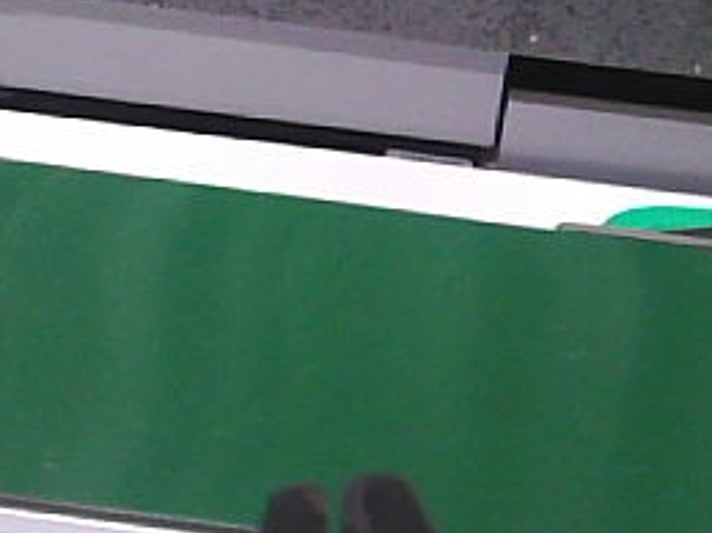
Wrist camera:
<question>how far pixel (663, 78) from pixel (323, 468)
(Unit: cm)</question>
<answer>around 33.8 cm</answer>
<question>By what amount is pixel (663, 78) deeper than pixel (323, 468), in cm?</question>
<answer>around 28.2 cm</answer>
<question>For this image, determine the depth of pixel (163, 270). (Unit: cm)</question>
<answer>around 36.2 cm</answer>
